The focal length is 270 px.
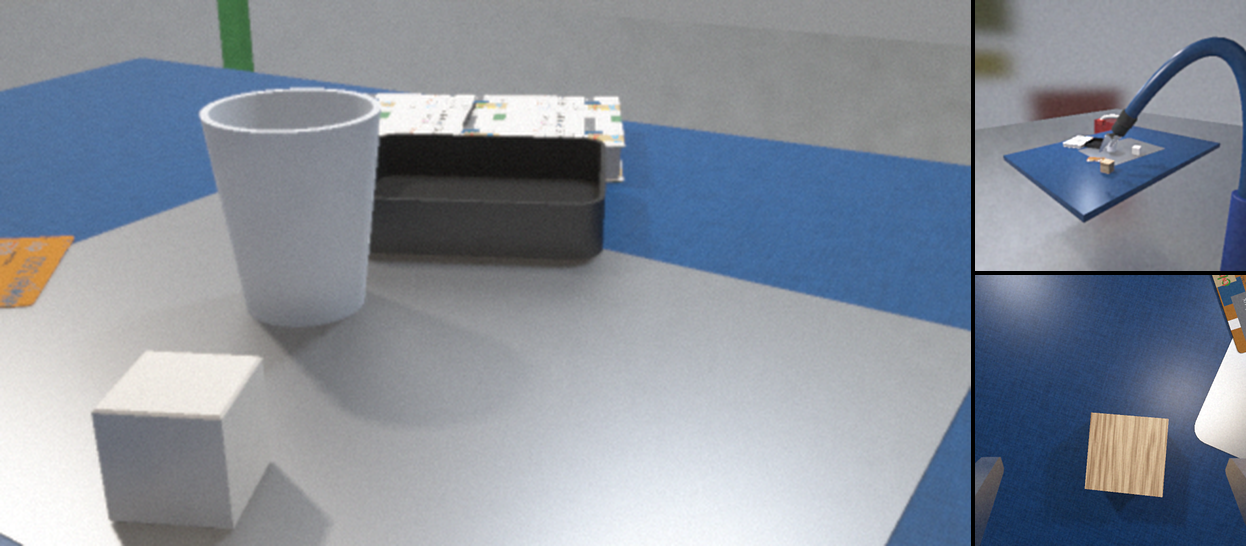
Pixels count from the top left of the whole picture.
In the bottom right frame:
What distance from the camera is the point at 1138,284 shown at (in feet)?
0.672

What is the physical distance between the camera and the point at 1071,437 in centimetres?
20.3

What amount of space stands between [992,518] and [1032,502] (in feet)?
0.116

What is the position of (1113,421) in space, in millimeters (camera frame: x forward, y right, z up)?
(157, 1, -7)

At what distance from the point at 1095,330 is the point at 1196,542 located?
17.6 cm

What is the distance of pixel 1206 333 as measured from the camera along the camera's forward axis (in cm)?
20.3

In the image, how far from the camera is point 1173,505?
200mm

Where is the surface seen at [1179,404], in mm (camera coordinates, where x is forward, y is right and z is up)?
(202, 51, 4)

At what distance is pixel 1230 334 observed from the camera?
202 mm

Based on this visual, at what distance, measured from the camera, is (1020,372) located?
0.205m

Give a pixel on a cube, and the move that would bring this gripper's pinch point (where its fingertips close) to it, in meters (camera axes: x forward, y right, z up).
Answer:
(1127,454), offset (0.057, 0.009, -0.006)

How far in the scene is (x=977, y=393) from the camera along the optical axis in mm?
206

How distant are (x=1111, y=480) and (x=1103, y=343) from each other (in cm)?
10.5

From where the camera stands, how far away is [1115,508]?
0.201 meters
